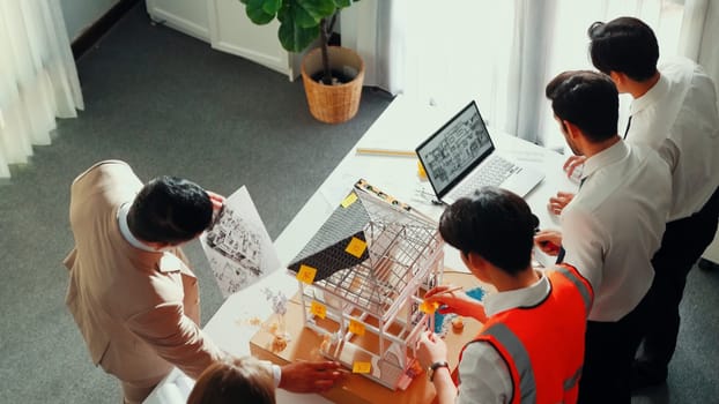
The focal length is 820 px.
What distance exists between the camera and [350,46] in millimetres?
4656

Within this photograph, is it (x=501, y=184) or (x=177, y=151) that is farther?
(x=177, y=151)

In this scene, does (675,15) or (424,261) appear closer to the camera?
(424,261)

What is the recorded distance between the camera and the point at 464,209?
1910 millimetres

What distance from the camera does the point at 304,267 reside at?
2.18 meters

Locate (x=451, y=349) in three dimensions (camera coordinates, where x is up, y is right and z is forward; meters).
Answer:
(-0.42, 0.26, 2.37)

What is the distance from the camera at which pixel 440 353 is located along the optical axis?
221 cm

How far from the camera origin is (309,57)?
14.6ft

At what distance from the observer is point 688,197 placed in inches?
102

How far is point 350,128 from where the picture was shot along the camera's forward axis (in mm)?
4461

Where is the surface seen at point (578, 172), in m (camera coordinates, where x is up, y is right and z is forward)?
(0.11, 0.80, 3.02)

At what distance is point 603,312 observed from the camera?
2408 millimetres

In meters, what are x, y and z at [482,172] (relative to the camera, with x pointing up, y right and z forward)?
(0.11, 0.46, 3.06)

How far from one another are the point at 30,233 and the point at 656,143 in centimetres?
282

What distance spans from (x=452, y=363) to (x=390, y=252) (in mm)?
382

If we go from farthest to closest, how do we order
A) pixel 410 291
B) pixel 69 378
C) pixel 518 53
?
1. pixel 518 53
2. pixel 69 378
3. pixel 410 291

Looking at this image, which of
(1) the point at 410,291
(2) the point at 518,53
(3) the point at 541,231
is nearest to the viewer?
(1) the point at 410,291

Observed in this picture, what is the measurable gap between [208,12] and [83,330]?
284 centimetres

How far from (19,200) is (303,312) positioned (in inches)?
88.7

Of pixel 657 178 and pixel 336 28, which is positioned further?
pixel 336 28

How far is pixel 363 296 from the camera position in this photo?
7.14 feet

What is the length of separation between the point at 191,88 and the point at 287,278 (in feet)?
7.62

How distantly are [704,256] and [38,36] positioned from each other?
3408 millimetres
